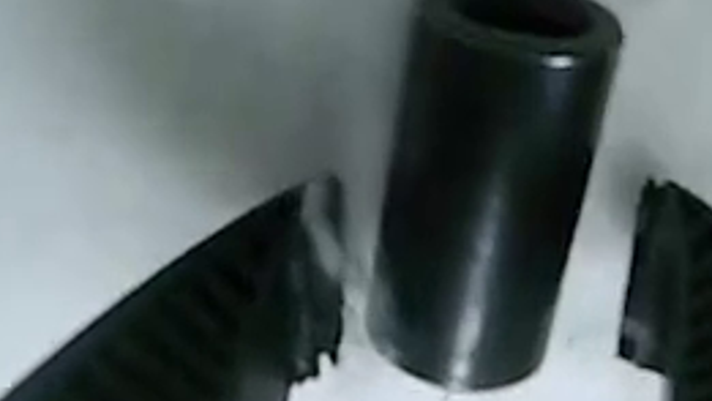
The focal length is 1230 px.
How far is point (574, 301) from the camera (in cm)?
15.0
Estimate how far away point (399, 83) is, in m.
0.139
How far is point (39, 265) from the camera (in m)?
0.145
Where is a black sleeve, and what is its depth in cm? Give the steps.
Pixel: (489, 173)
Edges: (390, 159), (583, 205)
Apparent size = √((583 − 390)² + (205 − 159)²) = 198 px
Real size ≈ 2.1 cm
Depth = focal length × real size ÷ apparent size = 1230 × 2.1 ÷ 198 = 13.0 cm
